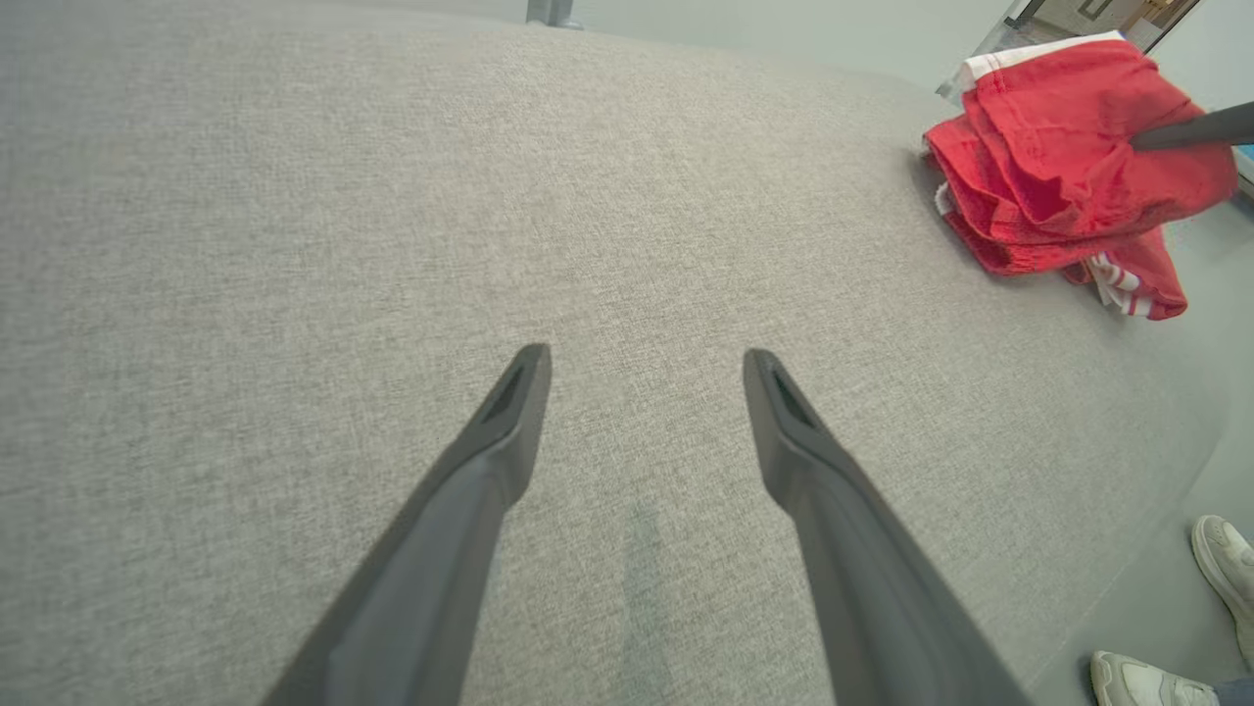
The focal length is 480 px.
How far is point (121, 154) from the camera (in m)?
0.161
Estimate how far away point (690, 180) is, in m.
0.251
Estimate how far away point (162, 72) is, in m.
0.191
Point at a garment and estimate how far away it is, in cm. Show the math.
Position in the image: (1058, 167)
Edge pixels: (1035, 271), (1129, 42)
Apparent size = sqrt((1129 - 1035)^2 + (271 - 42)^2) = 248 px
Actual size ≈ 15.1 cm
Distance = focal length * actual size / apparent size = 480 * 15.1 / 248 = 29.2 cm
